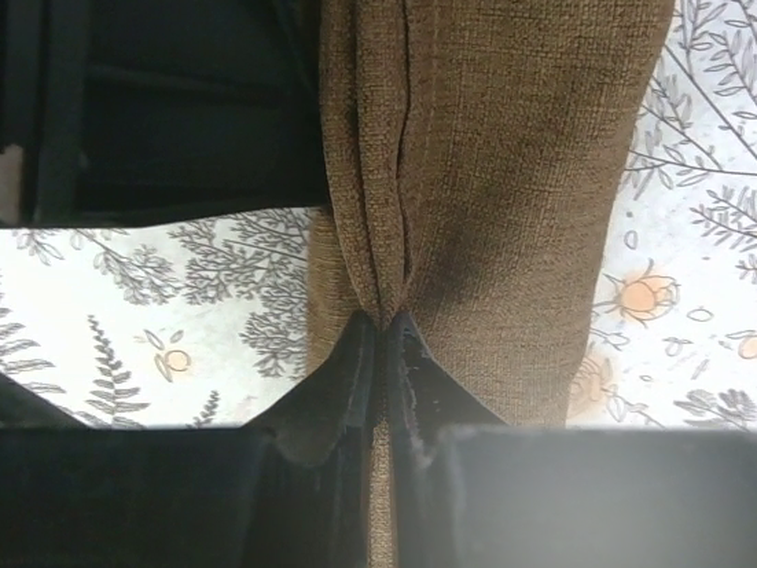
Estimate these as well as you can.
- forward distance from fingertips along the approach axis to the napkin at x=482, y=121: 30mm.
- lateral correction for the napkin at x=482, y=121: Right.
